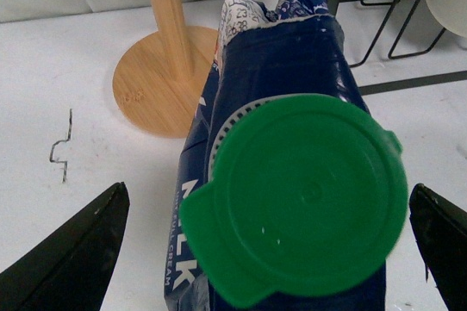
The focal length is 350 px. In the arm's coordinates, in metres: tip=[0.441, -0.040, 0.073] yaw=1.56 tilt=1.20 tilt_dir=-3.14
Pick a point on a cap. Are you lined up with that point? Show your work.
Cap: at (300, 199)
Going straight down, the gripper lands at: (246, 295)
Gap right in the image ~ 0.002 m
Gap up in the image ~ -0.024 m (as if seen from straight overhead; perspective puts the point's pixel above the landing spot)
Image right, in the arm's axes = (cos(yaw), sin(yaw)) = (cos(1.56), sin(1.56)) = (0.011, 1.000)
Image up, in the arm's axes = (-sin(yaw), cos(yaw)) = (-1.000, 0.011)
Move = gap right * image right + gap up * image up = 0.002 * (0.011, 1.000) + (-0.024) * (-1.000, 0.011) = (0.024, 0.002) m
Target = tip + move = (0.441, -0.040) + (0.024, 0.002) = (0.465, -0.038) m
Length of the move = sqrt(0.024**2 + 0.002**2) = 0.024 m
Lined up (within 0.02 m)? 0.024 >= 0.02, so no
